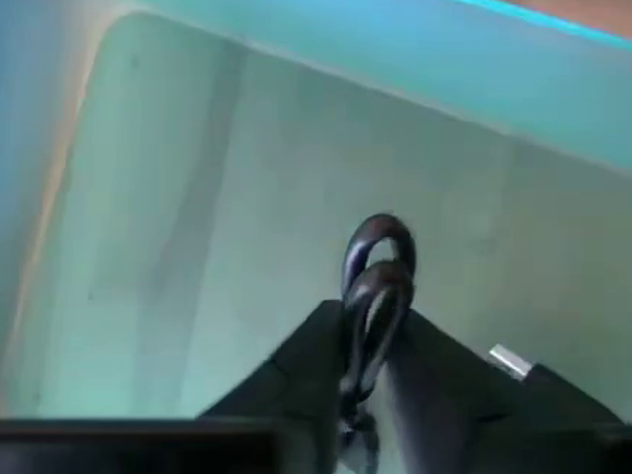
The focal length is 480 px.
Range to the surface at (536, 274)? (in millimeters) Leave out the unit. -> 139
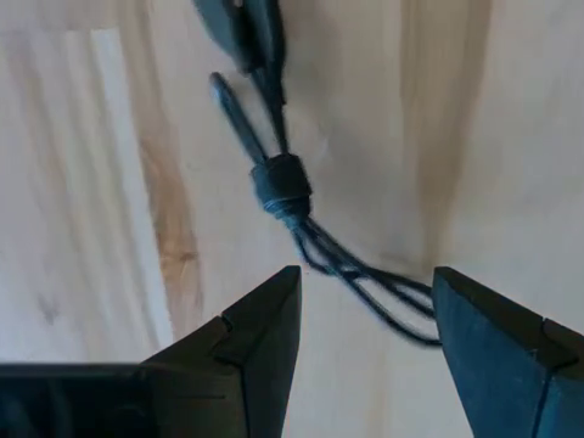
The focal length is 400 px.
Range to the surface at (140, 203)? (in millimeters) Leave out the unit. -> 154
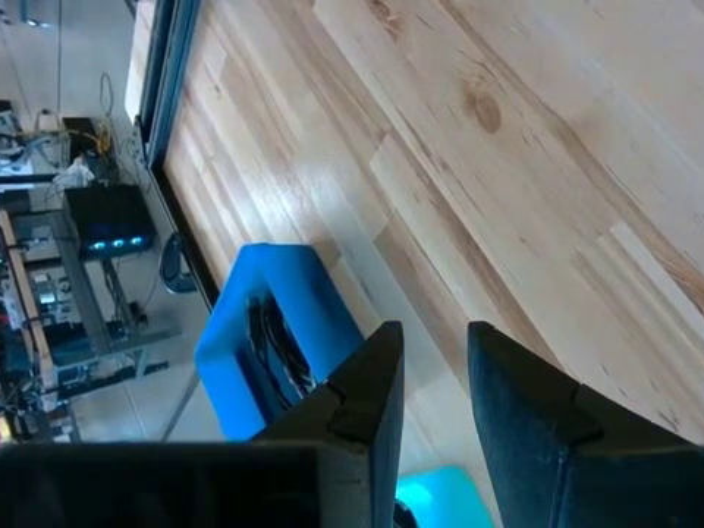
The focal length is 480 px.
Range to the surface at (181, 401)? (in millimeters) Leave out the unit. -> 3811
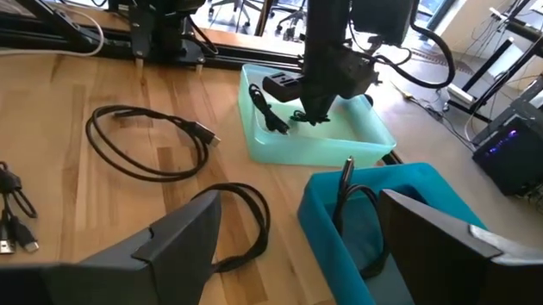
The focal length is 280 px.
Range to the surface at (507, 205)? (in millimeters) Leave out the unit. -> 2144
